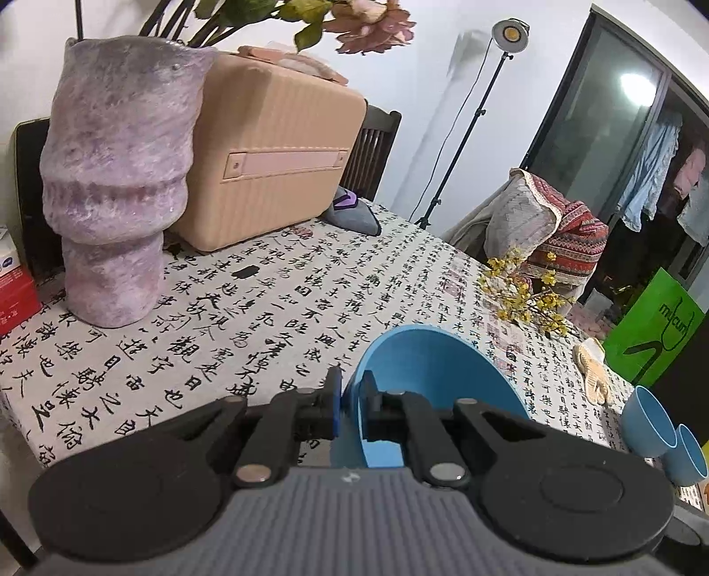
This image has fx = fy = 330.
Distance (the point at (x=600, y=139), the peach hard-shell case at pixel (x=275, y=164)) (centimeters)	223
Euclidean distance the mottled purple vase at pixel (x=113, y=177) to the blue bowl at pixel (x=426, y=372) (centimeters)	26
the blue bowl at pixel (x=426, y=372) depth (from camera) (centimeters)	22
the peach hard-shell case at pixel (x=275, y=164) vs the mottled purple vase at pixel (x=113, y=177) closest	mottled purple vase
